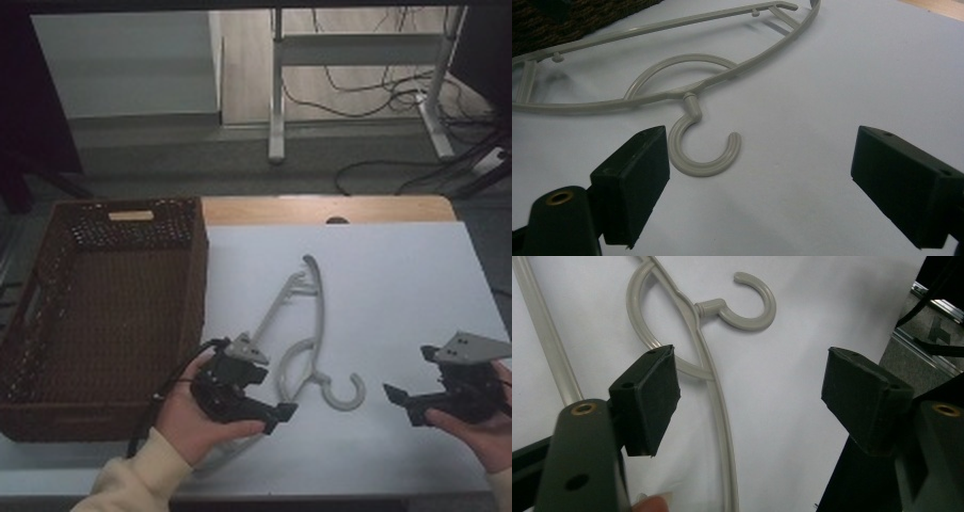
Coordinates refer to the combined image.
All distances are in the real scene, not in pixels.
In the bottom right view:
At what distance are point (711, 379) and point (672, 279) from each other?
0.346 ft

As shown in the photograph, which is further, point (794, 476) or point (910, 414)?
point (794, 476)

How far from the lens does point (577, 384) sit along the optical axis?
0.154 metres

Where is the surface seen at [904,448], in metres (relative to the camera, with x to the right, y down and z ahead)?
(0.054, 0.021, 0.074)

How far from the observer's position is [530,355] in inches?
6.42

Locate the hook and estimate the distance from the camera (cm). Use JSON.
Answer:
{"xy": [770, 307], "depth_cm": 22.6}

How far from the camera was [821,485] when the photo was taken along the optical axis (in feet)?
0.602

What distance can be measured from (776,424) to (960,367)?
4.747 ft

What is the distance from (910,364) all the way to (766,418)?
126.9cm

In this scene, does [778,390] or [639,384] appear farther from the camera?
[778,390]

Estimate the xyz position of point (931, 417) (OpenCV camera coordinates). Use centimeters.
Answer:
(5.5, 1.0, 6.6)

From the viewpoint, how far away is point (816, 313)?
9.48 inches

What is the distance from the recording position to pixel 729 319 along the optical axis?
0.683 feet

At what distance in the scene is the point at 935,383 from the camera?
3.734 feet

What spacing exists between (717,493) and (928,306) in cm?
162.5

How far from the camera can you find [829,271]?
0.877 feet

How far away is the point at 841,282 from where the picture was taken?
26.6 cm

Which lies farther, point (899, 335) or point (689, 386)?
point (899, 335)
